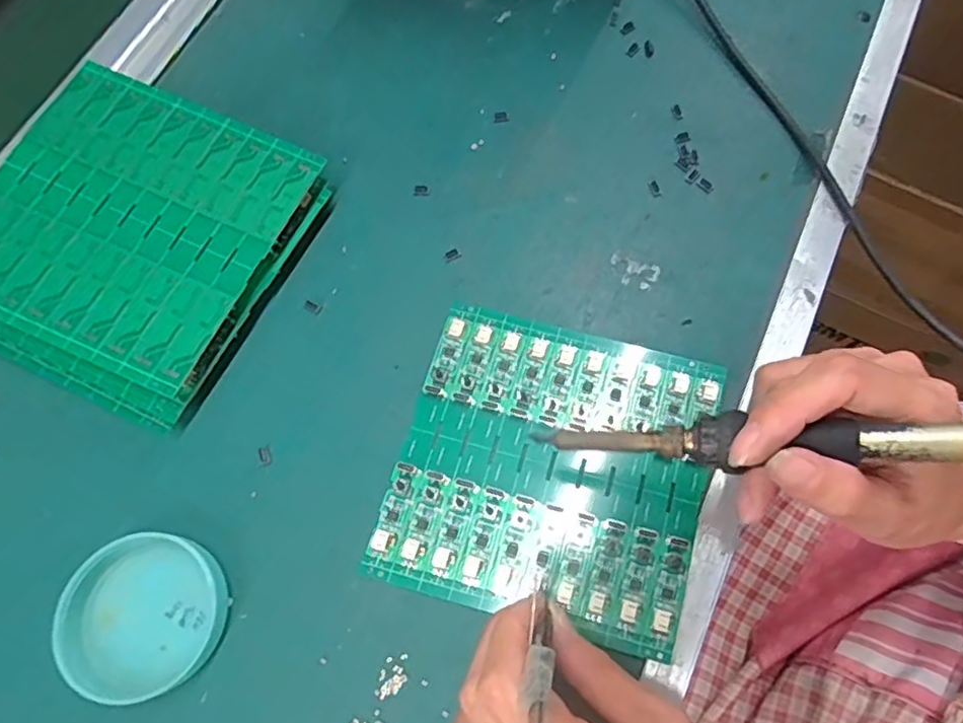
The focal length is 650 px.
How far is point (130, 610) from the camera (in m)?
0.268
